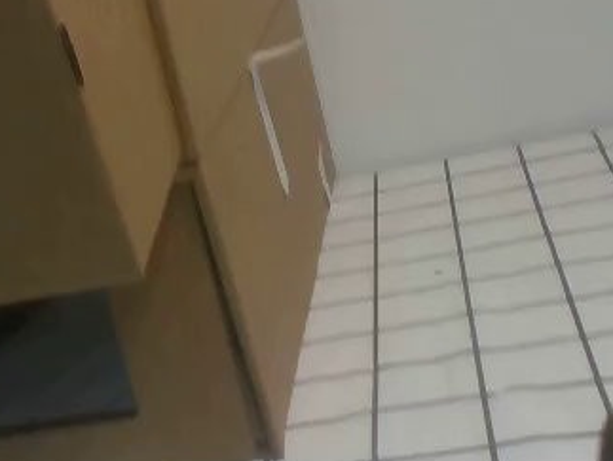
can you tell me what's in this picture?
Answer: it's a tilted view of tan, boxy furniture or panels on the left, next to a white surface with a grid of dark lines and a plain pale area above it.
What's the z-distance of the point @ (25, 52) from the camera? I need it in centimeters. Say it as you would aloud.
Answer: Thirty-four centimetres
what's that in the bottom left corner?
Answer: a dark grey flat panel or surface
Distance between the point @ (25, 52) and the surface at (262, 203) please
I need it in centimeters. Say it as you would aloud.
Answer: Twenty-two centimetres
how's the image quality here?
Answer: it's a bit blurry and low in detail, with the left side darker than the right.
